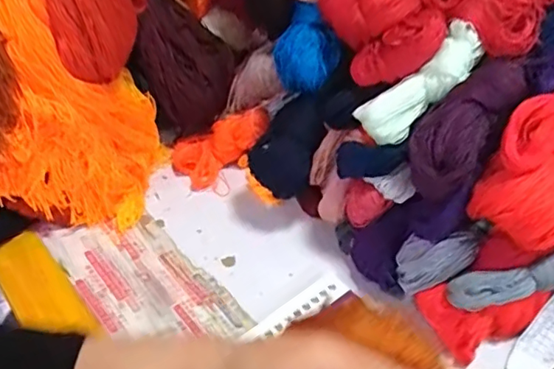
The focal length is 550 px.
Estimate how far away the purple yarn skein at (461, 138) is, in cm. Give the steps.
Opposite edges: (525, 71), (413, 183)
Actual size ≈ 14.5 cm
Size in pixels = √((525 - 413)² + (183 - 71)²) = 158 px
Depth = focal length · actual size / size in pixels = 550 · 14.5 / 158 = 50.5 cm
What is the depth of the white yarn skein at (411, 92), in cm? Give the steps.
Opposite edges: (368, 134), (478, 33)
Actual size ≈ 14.6 cm
Size in pixels = √((478 - 368)² + (134 - 33)²) = 149 px
Depth = focal length · actual size / size in pixels = 550 · 14.6 / 149 = 53.9 cm
